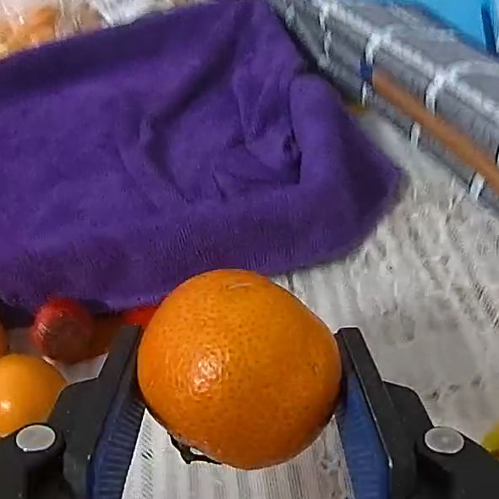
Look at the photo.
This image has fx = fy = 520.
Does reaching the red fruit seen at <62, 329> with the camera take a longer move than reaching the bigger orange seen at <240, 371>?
yes
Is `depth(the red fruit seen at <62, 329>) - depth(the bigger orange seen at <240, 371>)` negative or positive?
positive
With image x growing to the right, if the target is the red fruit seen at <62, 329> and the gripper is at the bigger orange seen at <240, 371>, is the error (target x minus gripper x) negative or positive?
negative
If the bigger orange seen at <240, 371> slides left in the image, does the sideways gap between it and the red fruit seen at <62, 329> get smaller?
yes
